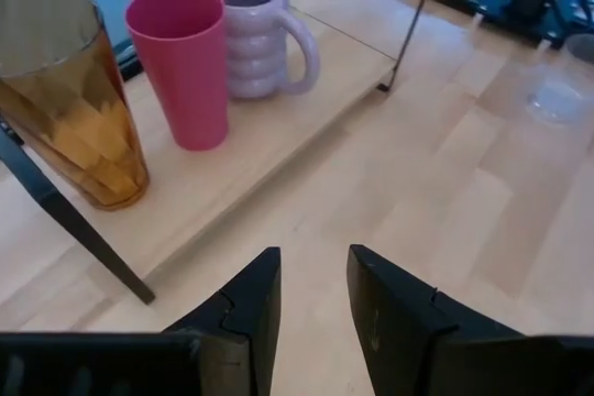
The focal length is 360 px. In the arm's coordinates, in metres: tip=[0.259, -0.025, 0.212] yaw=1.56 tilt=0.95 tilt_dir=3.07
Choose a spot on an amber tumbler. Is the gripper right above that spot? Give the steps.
Amber tumbler: pixel (26, 53)
Spot straight below the gripper: (262, 378)
Error right in the image ≈ -0.172 m
Error up in the image ≈ 0.167 m
Image right, in the arm's axes = (cos(yaw), sin(yaw)) = (cos(1.56), sin(1.56)) = (0.011, 1.000)
Image up, in the arm's axes = (-sin(yaw), cos(yaw)) = (-1.000, 0.011)
Move = error right · image right + error up · image up = -0.172 · (0.011, 1.000) + 0.167 · (-1.000, 0.011) = (-0.169, -0.170) m
New position = tip + move = (0.259, -0.025) + (-0.169, -0.170) = (0.090, -0.195) m
Length of the move = √((-0.169)² + (-0.170)²) = 0.240 m
Lined up (within 0.02 m)? 0.240 ≥ 0.02, so no
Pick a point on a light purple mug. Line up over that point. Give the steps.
Light purple mug: pixel (260, 20)
Spot straight below the gripper: (262, 378)
Error right in the image ≈ -0.018 m
Error up in the image ≈ 0.268 m
Image right, in the arm's axes = (cos(yaw), sin(yaw)) = (cos(1.56), sin(1.56)) = (0.011, 1.000)
Image up, in the arm's axes = (-sin(yaw), cos(yaw)) = (-1.000, 0.011)
Move = error right · image right + error up · image up = -0.018 · (0.011, 1.000) + 0.268 · (-1.000, 0.011) = (-0.268, -0.015) m
New position = tip + move = (0.259, -0.025) + (-0.268, -0.015) = (-0.009, -0.040) m
Length of the move = √((-0.268)² + (-0.015)²) = 0.268 m
Lined up before moving (within 0.02 m)? 0.268 ≥ 0.02, so no
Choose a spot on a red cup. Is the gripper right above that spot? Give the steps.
Red cup: pixel (176, 26)
Spot straight below the gripper: (262, 378)
Error right in the image ≈ -0.088 m
Error up in the image ≈ 0.243 m
Image right, in the arm's axes = (cos(yaw), sin(yaw)) = (cos(1.56), sin(1.56)) = (0.011, 1.000)
Image up, in the arm's axes = (-sin(yaw), cos(yaw)) = (-1.000, 0.011)
Move = error right · image right + error up · image up = -0.088 · (0.011, 1.000) + 0.243 · (-1.000, 0.011) = (-0.244, -0.085) m
New position = tip + move = (0.259, -0.025) + (-0.244, -0.085) = (0.015, -0.110) m
Length of the move = √((-0.244)² + (-0.085)²) = 0.258 m
Lined up (within 0.02 m)? 0.258 ≥ 0.02, so no
